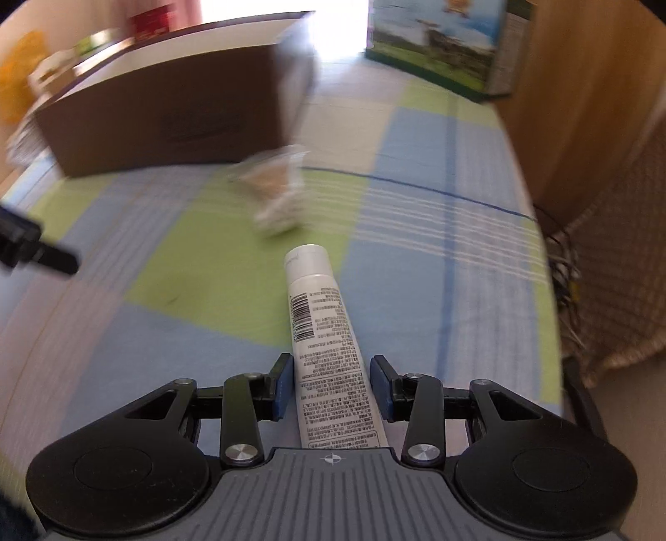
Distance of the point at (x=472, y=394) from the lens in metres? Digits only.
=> 0.080
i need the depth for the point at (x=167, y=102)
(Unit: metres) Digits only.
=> 0.214
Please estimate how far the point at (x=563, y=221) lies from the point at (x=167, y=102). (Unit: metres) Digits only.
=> 0.900
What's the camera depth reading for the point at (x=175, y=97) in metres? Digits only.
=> 0.211
